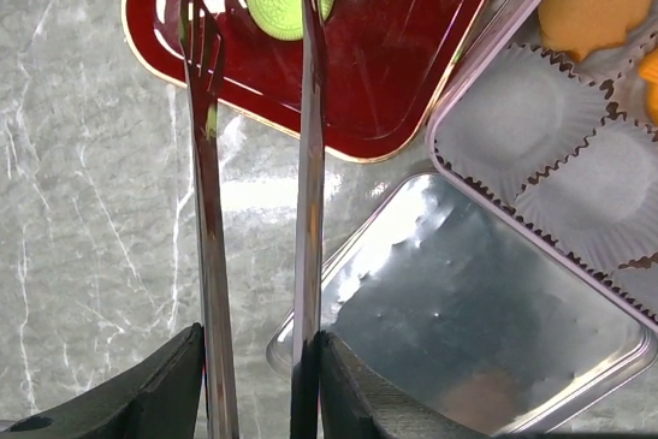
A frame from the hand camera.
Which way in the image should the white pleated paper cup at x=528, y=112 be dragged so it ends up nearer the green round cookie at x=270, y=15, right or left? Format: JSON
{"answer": "left"}
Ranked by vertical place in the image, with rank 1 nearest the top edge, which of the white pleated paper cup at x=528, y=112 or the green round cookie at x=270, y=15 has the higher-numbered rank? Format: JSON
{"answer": "the white pleated paper cup"}
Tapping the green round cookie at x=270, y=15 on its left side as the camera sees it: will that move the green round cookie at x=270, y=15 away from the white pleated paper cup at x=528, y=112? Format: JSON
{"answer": "no"}
